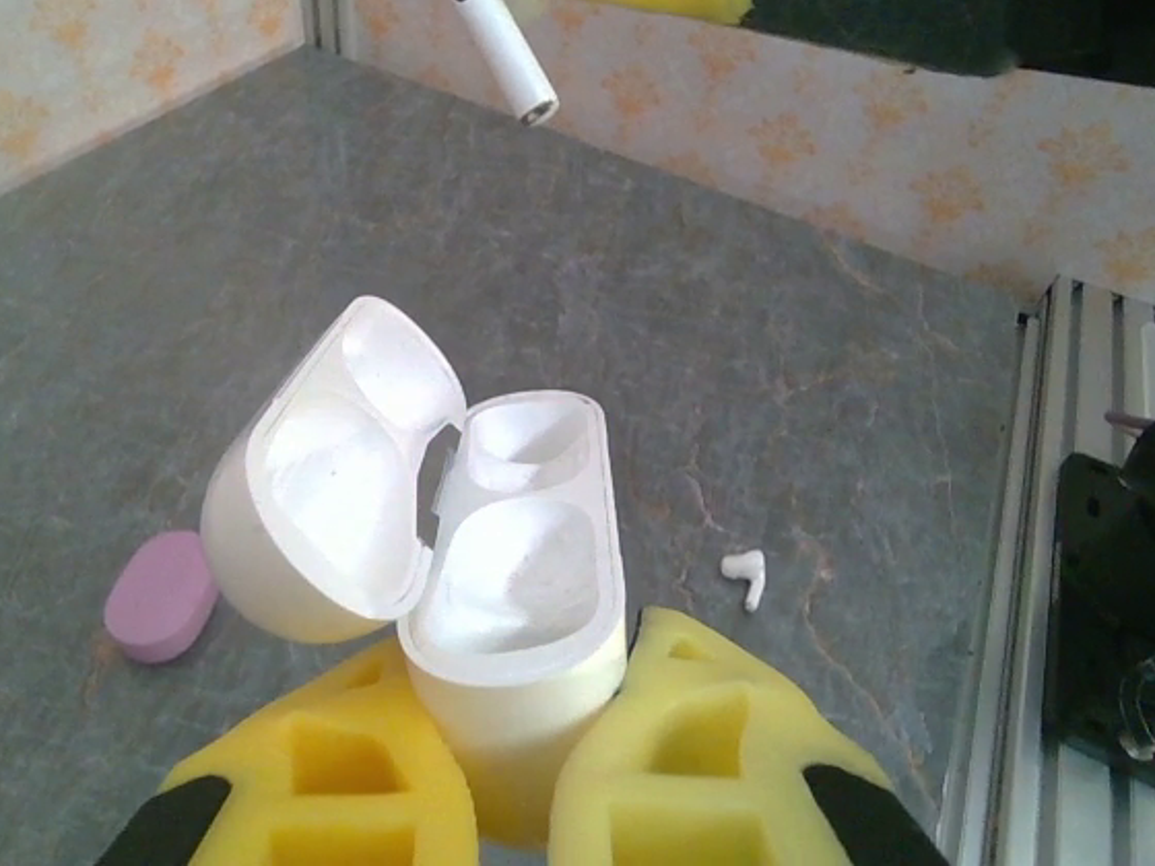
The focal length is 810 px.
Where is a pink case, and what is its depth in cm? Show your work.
Location: (166, 598)
Edge pixels: (123, 572), (207, 620)
Size in pixels = sqrt((207 - 123)**2 + (620 - 572)**2) = 97 px
Actual size ~ 4.5 cm
Depth = focal length * actual size / size in pixels = 810 * 4.5 / 97 = 37.6 cm
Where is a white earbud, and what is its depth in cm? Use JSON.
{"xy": [496, 21], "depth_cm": 10.6}
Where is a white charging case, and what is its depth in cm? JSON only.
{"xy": [512, 578], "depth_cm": 7.9}
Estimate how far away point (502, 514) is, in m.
0.087
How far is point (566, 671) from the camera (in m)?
0.068
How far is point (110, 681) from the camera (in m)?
0.359
